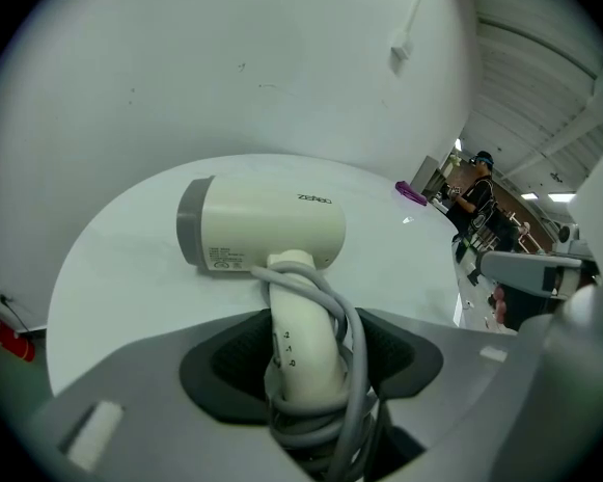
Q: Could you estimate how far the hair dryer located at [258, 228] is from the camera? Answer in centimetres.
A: 9.9
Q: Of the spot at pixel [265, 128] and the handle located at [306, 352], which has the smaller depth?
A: handle located at [306, 352]
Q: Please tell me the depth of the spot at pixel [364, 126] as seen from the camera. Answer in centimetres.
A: 55.1
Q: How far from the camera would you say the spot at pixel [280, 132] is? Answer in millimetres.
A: 424
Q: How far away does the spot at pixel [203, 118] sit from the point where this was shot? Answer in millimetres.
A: 293
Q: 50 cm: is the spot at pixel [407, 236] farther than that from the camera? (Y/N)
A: N.
